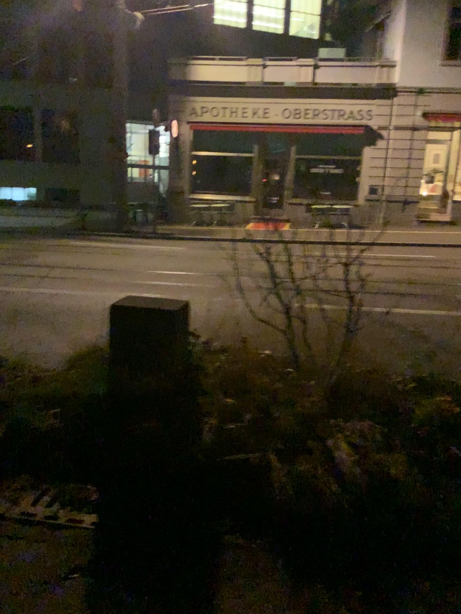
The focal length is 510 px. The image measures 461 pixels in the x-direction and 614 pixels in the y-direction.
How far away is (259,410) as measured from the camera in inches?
109

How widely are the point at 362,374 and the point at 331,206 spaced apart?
1.00 metres

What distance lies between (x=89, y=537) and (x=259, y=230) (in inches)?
64.1

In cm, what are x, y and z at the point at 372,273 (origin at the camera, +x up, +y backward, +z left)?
(17, -315, -88)

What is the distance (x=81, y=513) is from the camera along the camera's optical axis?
2270 millimetres

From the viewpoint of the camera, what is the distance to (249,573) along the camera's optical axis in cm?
198

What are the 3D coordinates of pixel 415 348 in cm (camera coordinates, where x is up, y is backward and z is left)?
(-28, -297, -109)

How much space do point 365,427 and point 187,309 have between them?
119 centimetres

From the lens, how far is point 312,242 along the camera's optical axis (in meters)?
2.66

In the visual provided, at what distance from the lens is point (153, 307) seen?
2.95m

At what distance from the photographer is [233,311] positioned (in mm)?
2967

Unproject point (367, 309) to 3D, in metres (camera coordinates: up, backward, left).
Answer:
(-0.05, -2.97, -0.80)

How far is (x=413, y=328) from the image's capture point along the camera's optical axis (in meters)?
2.99

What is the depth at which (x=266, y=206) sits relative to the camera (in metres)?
3.05

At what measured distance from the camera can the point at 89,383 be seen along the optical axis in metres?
3.00
